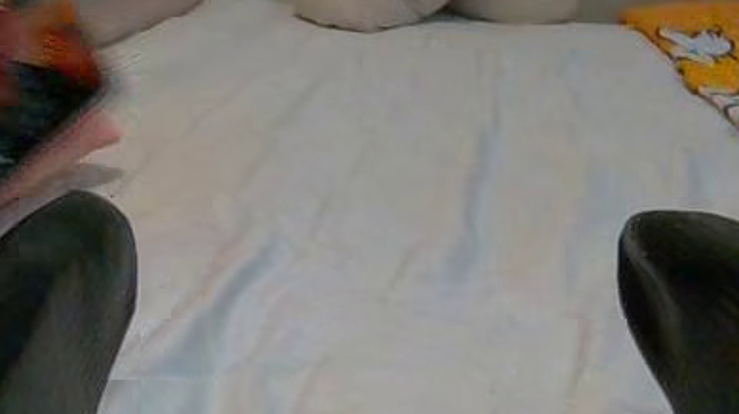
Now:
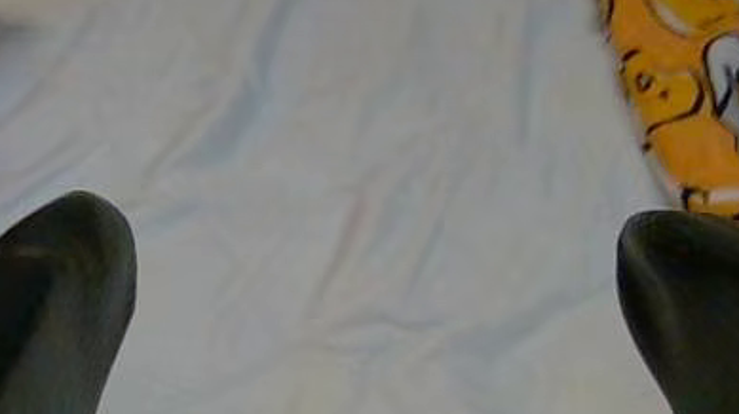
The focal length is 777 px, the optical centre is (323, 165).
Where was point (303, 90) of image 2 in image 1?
[508, 242]
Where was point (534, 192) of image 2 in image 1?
hidden
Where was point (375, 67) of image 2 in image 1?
[564, 219]
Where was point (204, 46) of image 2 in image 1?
[416, 216]
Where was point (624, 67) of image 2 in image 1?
out of view
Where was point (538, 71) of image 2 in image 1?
[714, 207]
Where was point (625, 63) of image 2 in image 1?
out of view
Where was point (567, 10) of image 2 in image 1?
[726, 155]
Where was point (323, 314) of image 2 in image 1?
[579, 413]
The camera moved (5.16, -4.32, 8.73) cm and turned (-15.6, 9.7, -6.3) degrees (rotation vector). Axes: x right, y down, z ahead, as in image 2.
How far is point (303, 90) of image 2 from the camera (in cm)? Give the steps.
In image 1: (508, 242)
Lens distortion: small
With the camera's turn undone = (508, 242) rotated by (15.6, -9.7, 6.3) degrees = (376, 42)
Disparity in x = 376 - 303 = 73 px
Pixels from centre = 376 - 323 = 53 px
Depth = (focal length * move right - pixels from centre * move ahead) / disparity = (777 * 5.16 - 53 * 8.73) / 73 = (4009.32 - 462.69) / 73 = 3546.63 / 73 = 48.6 cm
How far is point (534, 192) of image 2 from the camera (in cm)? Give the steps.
In image 1: hidden, so can't triangulate
Depth by eye: about 45.3 cm
